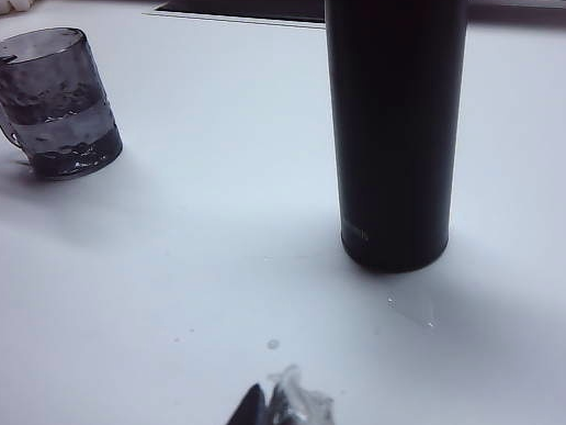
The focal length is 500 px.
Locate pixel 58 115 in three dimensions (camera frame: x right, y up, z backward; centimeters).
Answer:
(-16.7, 7.2, -38.3)

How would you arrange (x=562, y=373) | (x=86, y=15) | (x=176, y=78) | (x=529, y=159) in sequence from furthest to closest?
(x=86, y=15), (x=176, y=78), (x=529, y=159), (x=562, y=373)

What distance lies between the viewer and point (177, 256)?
1.062ft

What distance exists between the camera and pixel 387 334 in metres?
0.254

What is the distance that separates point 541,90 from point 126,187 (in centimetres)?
36.7

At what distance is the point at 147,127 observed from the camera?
18.54 inches

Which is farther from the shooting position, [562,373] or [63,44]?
[63,44]

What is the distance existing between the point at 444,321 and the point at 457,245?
0.194 ft

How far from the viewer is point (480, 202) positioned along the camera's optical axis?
325 mm

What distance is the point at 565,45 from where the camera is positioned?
1.657 ft

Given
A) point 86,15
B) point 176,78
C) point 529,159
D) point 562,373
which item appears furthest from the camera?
point 86,15

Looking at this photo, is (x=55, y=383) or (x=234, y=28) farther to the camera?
(x=234, y=28)

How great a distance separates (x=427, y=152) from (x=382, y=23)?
0.068m

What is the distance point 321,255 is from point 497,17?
0.460 m

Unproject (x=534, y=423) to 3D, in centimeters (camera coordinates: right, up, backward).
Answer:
(10.6, -8.9, -20.8)

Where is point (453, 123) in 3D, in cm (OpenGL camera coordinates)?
(8.5, 4.4, -24.3)

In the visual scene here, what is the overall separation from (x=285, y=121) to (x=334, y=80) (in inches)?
8.33

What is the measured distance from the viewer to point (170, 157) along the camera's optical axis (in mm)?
423

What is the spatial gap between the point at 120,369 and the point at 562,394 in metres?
0.209

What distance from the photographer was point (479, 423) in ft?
0.696

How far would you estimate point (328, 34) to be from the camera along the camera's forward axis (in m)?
0.227

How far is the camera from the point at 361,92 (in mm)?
226

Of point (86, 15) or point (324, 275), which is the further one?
point (86, 15)
